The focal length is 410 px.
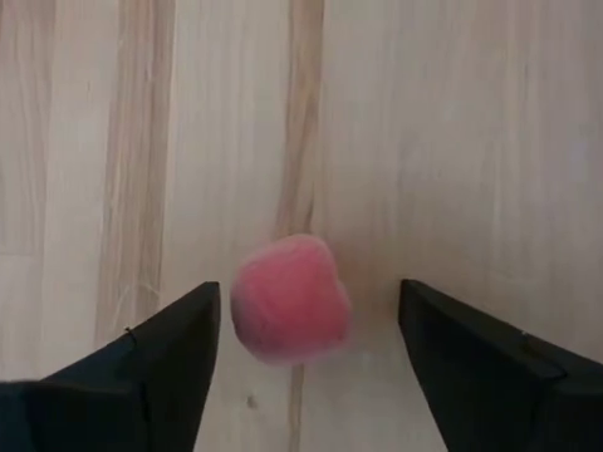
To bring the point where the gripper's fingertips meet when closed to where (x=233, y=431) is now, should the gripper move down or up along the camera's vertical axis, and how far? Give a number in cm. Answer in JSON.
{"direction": "down", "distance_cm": 4.2}

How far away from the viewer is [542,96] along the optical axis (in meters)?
0.102

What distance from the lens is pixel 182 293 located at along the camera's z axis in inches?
4.78

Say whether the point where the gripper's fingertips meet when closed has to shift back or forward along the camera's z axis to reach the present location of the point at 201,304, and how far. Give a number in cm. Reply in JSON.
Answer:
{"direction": "back", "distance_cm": 2.3}

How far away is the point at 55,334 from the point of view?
0.430 ft

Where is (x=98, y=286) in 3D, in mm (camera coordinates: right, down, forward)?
(-66, 20, 128)

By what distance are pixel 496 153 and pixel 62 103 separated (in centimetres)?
13.3

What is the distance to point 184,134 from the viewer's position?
0.398 ft

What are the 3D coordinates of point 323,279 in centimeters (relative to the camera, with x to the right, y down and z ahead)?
(0.5, 1.2, 9.3)

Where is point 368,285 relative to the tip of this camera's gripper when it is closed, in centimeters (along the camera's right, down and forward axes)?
(1.6, -0.3, 0.1)

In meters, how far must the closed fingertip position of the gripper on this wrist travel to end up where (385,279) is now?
0.021

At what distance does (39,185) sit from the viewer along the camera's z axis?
0.132 metres

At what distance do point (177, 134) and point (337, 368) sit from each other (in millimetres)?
83

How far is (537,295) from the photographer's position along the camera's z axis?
102mm

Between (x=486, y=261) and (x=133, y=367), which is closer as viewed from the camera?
(x=133, y=367)

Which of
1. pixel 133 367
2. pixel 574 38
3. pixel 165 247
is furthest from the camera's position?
pixel 165 247

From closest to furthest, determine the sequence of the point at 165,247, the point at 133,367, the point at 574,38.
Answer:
the point at 133,367 → the point at 574,38 → the point at 165,247

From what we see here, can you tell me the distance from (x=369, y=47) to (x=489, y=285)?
6.9 cm

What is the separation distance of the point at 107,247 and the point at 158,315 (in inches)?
2.31

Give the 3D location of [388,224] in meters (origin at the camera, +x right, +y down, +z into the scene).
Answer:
(0.023, 0.000, 0.109)

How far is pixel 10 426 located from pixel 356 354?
0.089m

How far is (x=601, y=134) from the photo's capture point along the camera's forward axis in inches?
3.93

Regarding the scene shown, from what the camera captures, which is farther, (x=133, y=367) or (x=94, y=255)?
(x=94, y=255)

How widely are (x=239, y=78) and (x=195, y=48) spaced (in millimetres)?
18

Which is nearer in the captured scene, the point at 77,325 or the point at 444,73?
the point at 444,73

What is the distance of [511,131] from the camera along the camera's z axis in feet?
0.339

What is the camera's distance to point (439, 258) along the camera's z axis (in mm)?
107
